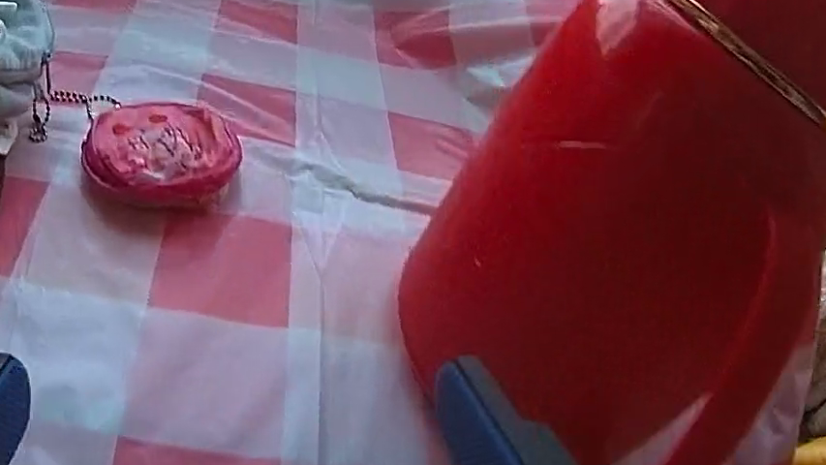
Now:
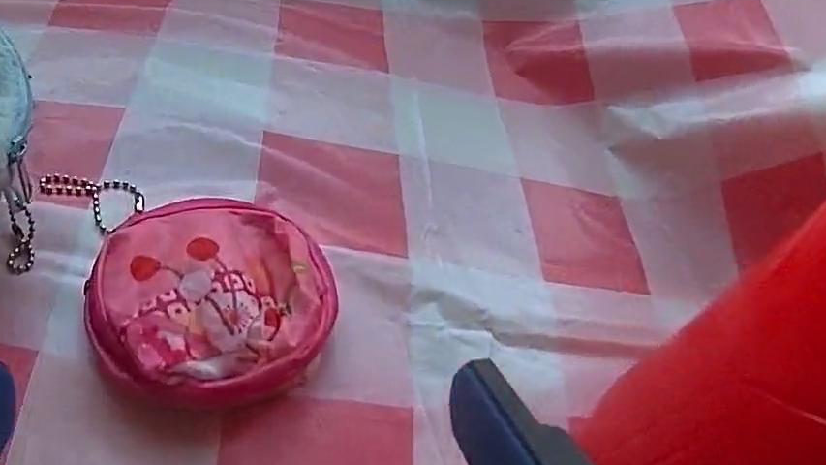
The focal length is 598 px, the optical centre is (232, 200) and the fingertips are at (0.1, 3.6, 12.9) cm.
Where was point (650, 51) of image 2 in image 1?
[501, 28]
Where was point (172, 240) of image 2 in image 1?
[139, 116]
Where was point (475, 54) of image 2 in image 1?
[366, 34]
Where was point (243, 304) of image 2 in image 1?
[181, 143]
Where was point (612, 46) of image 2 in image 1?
[472, 27]
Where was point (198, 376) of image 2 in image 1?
[151, 178]
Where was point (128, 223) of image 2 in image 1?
[110, 110]
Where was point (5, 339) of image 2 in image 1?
[27, 176]
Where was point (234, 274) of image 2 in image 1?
[176, 129]
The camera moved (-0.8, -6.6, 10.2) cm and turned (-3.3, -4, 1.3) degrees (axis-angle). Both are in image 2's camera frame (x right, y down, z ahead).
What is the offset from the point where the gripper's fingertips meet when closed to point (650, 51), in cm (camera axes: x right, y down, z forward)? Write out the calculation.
Same point in image 1: (501, 28)
Lens distortion: too large to triangulate
Estimated depth ≈ 24.1 cm
Right of the camera ≈ 21.1 cm
Down from the camera ≈ -7.5 cm
Offset = (right, down, depth) − fingertips = (21.1, -7.5, 24.1) − (0.1, 3.6, 12.9) = (21.0, -11.1, 11.2) cm
Is that point where the fingertips would close? no
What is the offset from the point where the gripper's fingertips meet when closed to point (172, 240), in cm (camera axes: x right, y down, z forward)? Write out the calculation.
Same point in image 1: (139, 116)
Lens distortion: small
With the camera's turn undone = (139, 116) rotated by (3.3, 4, -1.3) degrees = (178, 83)
Shift in y = 83 − 240 = -157 px
Pixels from centre = 83 − 200 = -117 px
Depth = (focal length × move down − pixels from centre × move ahead) / shift = (598 × (-6.6) − (-117) × 10.2) / (-157) = (-3946.8 − (-1193.4)) / (-157) = -2753.4 / (-157) = 17.5 cm
Right of the camera = (x − centre x) × depth / focal length = (172 − 232) × 17.5 / 598 = -1.8 cm
Down from the camera = (y − centre y) × depth / focal length = (240 − 200) × 17.5 / 598 = 1.2 cm
Offset = (right, down, depth) − fingertips = (-1.8, 1.2, 17.5) − (0.1, 3.6, 12.9) = (-1.9, -2.4, 4.6) cm
Is that point where the fingertips would close? no
